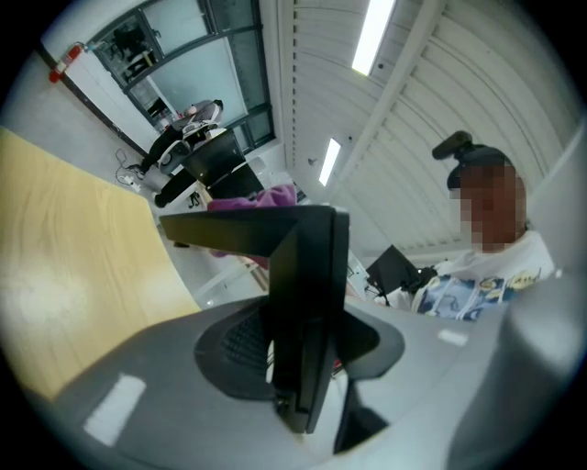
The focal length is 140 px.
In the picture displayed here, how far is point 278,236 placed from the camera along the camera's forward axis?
0.078m

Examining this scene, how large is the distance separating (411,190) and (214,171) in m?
2.245

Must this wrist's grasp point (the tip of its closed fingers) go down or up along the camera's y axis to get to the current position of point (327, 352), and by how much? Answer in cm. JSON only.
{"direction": "down", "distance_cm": 2.9}

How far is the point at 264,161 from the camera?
339.8 cm

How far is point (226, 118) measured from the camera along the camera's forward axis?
6.737 ft

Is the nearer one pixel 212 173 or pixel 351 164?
pixel 212 173

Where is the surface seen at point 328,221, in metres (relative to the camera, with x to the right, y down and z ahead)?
(0.018, -0.005, 0.074)

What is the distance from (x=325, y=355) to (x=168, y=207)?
164.4 cm

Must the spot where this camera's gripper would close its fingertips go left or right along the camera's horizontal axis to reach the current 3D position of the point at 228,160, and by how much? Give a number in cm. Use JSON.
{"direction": "left", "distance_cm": 56.9}

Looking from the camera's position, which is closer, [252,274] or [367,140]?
[367,140]

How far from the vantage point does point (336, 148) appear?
174.6cm

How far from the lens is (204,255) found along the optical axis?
175.4 cm

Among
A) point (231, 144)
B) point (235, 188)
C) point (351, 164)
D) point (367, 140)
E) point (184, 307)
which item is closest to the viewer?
point (184, 307)

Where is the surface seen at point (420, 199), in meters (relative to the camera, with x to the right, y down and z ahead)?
(1.620, -0.408, 1.399)

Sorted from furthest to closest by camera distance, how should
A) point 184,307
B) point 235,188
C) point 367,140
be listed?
point 367,140 > point 235,188 > point 184,307

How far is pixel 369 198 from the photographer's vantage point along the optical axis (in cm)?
229.3

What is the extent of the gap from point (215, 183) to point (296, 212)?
4.490 feet

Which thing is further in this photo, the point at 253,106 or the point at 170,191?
the point at 253,106

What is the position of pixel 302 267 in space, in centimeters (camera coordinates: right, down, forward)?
(0.4, 2.0, 7.5)

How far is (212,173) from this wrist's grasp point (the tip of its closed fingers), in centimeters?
129.3

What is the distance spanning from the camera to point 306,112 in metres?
2.106

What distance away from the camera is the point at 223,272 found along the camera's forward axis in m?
0.985

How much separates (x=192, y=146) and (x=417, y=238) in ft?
10.964

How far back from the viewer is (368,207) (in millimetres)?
2469

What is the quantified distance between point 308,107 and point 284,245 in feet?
9.630

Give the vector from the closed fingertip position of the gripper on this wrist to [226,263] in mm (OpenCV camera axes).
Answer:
(-1168, 499, 2051)

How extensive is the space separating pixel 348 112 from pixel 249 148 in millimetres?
2472
